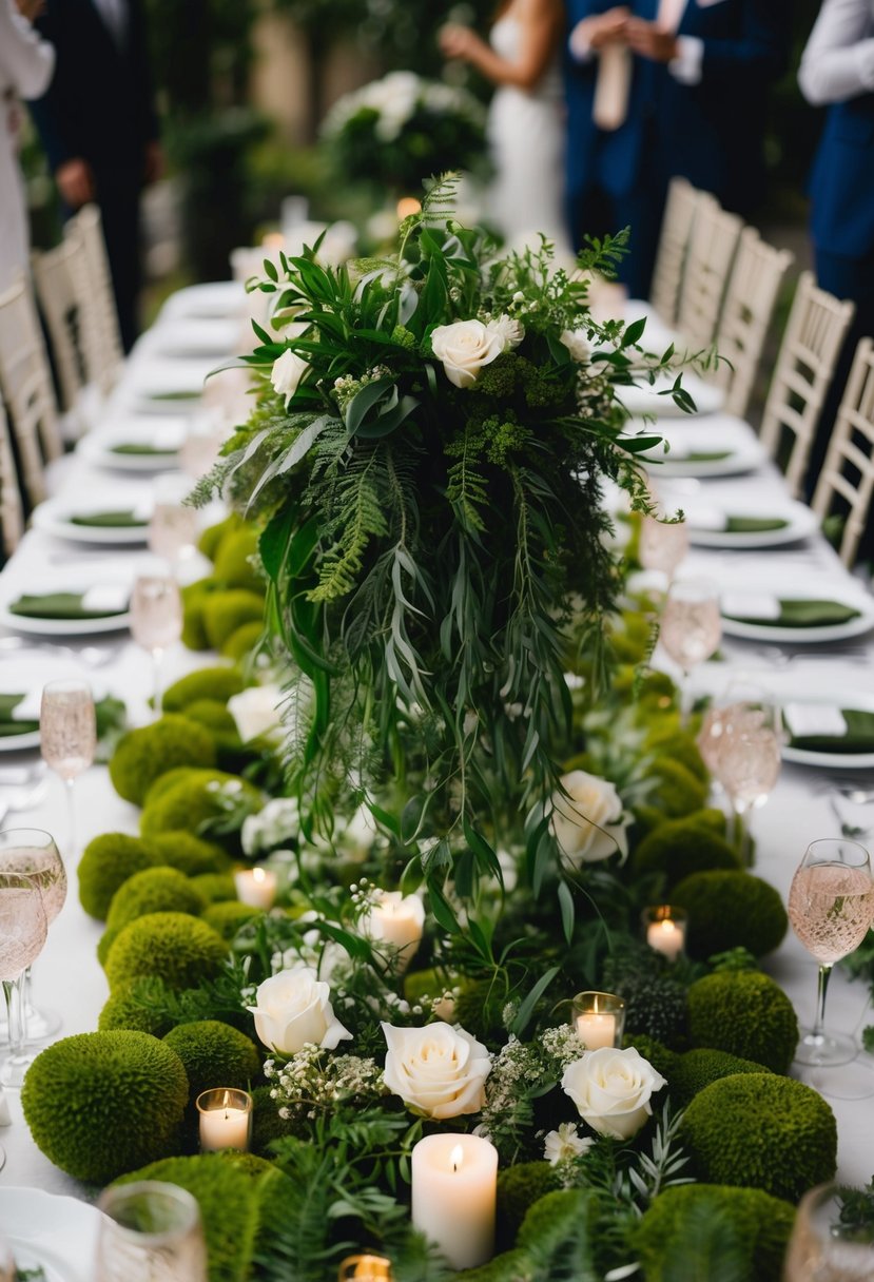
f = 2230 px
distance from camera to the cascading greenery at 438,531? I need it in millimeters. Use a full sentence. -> From the viewpoint of this photo, the cascading greenery at 438,531 is 2177 millimeters away.
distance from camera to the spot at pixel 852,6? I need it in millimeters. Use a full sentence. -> From the viewpoint of this photo, the spot at pixel 852,6 is 4515 millimeters away.
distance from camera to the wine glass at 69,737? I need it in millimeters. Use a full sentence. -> From the viewpoint of this photo, the wine glass at 69,737 is 2459 millimeters away.
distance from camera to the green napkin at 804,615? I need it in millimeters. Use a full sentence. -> From the viewpoint of this photo, the green napkin at 804,615 is 3095 millimeters away.
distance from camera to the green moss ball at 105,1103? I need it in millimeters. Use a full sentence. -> From the viewpoint of this photo, the green moss ball at 105,1103 is 1957 millimeters away.
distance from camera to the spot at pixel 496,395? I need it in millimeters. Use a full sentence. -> From the viewpoint of this photo, the spot at pixel 496,395 is 2127 millimeters away.
